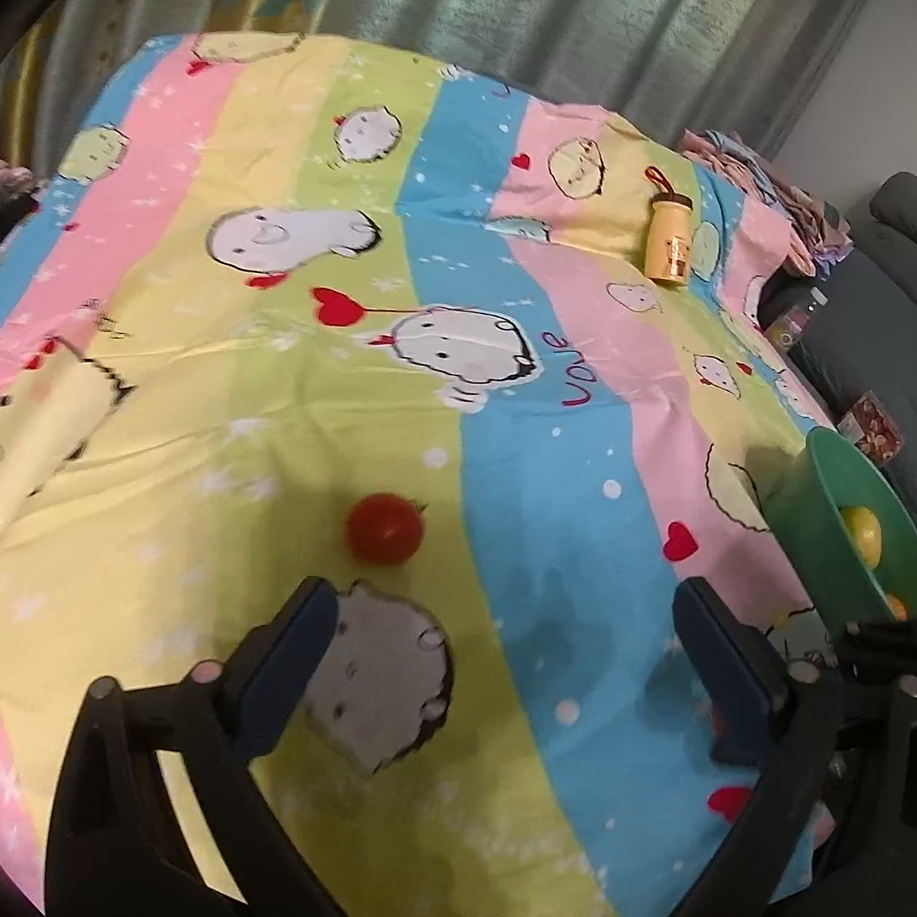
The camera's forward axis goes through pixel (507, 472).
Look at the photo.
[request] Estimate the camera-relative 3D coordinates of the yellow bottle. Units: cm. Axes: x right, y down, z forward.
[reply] (22.3, -31.8, 52.6)
